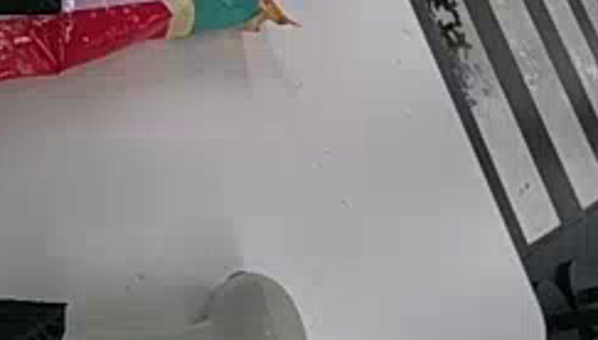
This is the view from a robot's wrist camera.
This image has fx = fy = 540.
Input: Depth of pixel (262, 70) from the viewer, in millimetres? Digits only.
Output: 366
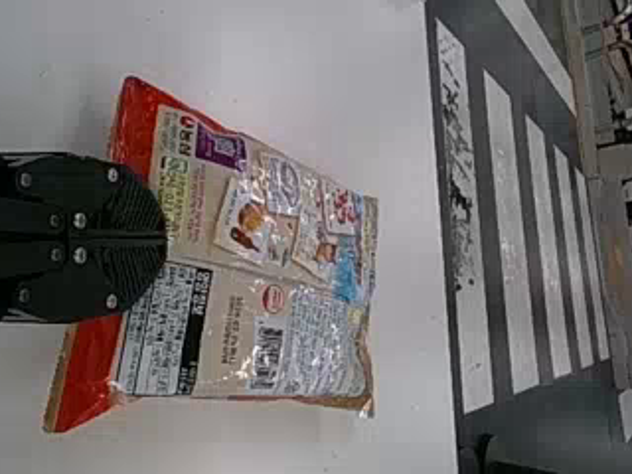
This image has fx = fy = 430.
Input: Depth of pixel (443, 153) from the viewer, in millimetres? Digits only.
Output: 2386
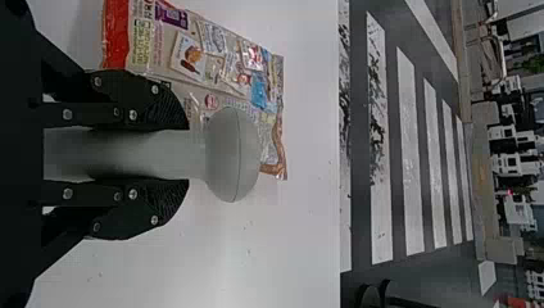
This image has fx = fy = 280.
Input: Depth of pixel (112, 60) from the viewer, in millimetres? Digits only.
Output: 234
